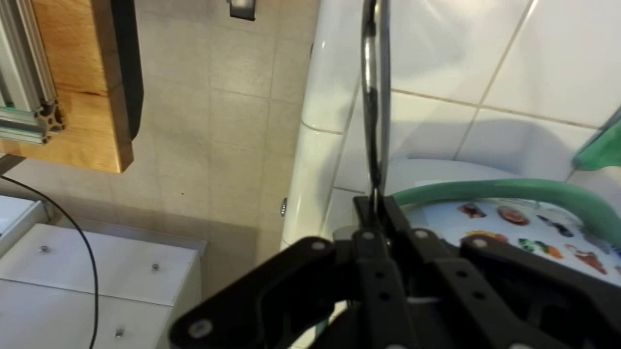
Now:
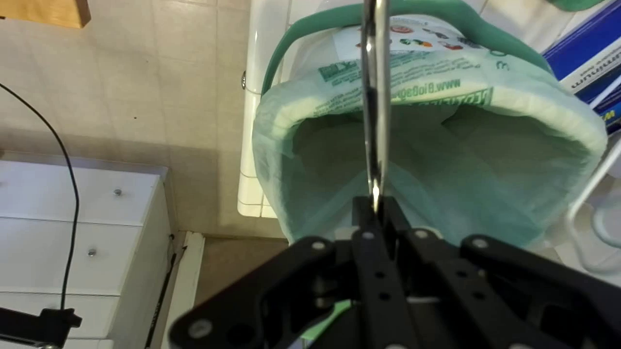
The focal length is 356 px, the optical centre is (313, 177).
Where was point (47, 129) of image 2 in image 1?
[101, 199]
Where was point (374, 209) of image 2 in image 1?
on the gripper
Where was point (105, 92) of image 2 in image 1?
[157, 169]
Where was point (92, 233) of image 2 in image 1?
[124, 311]
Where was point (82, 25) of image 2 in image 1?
[123, 170]
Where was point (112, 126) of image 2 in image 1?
[160, 200]
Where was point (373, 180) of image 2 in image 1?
moved
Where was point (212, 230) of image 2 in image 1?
hidden
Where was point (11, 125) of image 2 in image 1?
[71, 194]
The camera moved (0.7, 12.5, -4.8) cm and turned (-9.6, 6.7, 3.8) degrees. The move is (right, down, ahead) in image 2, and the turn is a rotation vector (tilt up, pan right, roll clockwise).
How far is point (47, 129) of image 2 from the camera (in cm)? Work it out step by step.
Match in image 1: (101, 199)
Lens distortion: small
With the camera's turn undone = (101, 199) rotated by (9.6, -6.7, -3.8) degrees = (40, 155)
Parallax in y = 155 − 129 = 26 px
Pixels from centre = 155 − 177 = -22 px
Depth = (focal length × move down − pixels from centre × move ahead) ÷ parallax = (356 × 12.5 − (-22) × (-4.8)) ÷ 26 = (4450 − 105.6) ÷ 26 = 4344.4 ÷ 26 = 167.1 cm
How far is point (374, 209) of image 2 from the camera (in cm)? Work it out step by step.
Match in image 1: it moves with the camera, so can't triangulate
Depth ≈ 15.6 cm
